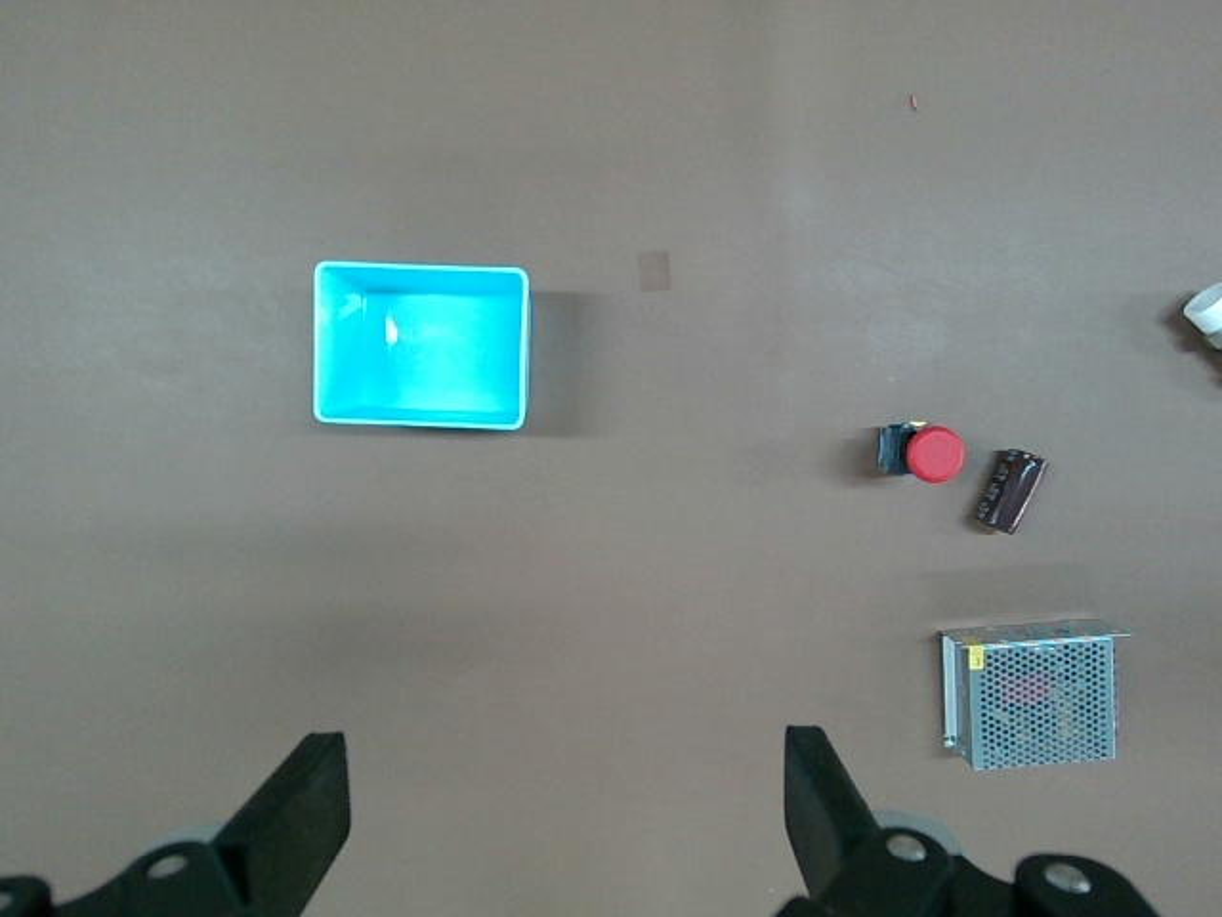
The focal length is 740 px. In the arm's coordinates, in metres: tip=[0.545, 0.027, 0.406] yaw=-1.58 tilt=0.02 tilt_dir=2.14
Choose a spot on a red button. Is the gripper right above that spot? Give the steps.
Red button: pixel (925, 455)
Spot straight below the gripper: (613, 493)
Error right in the image ≈ 0.213 m
Error up in the image ≈ 0.032 m
Image right, in the arm's axes = (cos(yaw), sin(yaw)) = (cos(-1.58), sin(-1.58)) = (-0.009, -1.000)
Image up, in the arm's axes = (-sin(yaw), cos(yaw)) = (1.000, -0.009)
Move = error right × image right + error up × image up = 0.213 × (-0.009, -1.000) + 0.032 × (1.000, -0.009) = (0.030, -0.213) m
Goal = tip + move = (0.545, 0.027) + (0.030, -0.213) = (0.575, -0.186) m
Distance to move = √(0.030² + (-0.213)²) = 0.215 m
Lined up (within 0.02 m)? 0.215 ≥ 0.02, so no
